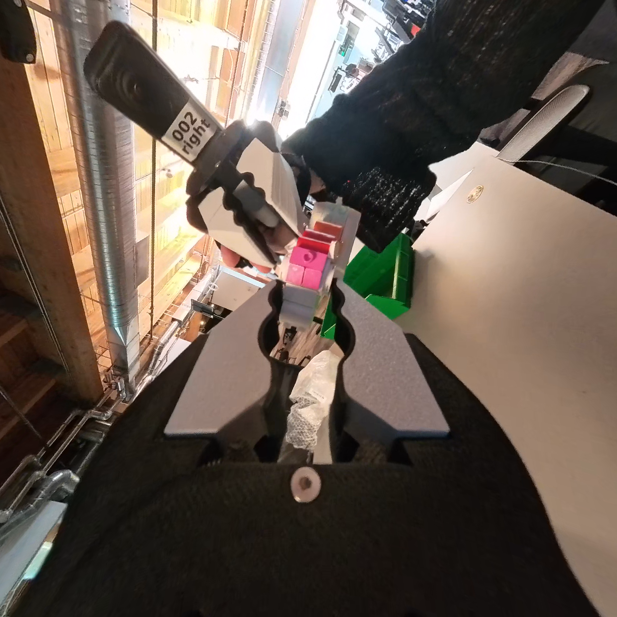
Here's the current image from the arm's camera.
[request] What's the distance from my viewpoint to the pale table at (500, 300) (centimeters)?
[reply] 36.1 cm
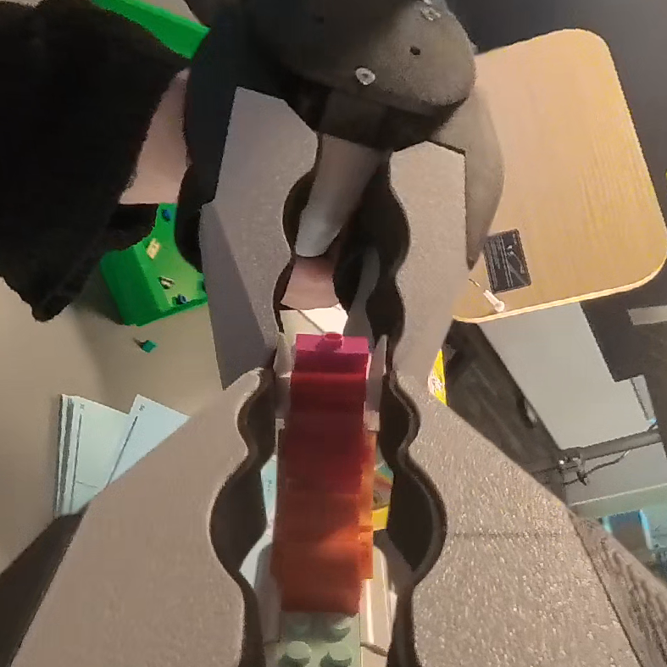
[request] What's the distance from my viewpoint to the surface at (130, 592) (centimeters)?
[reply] 7.9 cm
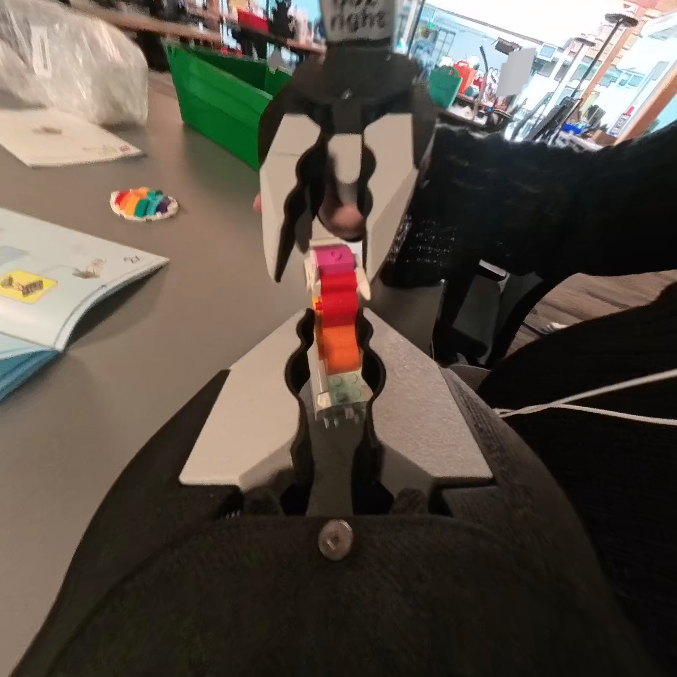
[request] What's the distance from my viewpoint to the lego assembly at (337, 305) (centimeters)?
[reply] 12.8 cm
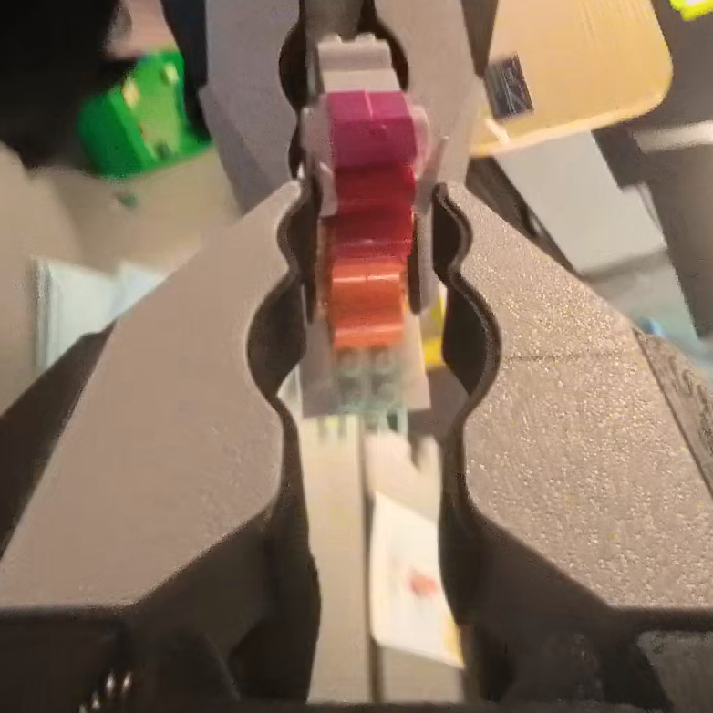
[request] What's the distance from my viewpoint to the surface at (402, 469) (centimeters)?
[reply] 80.1 cm
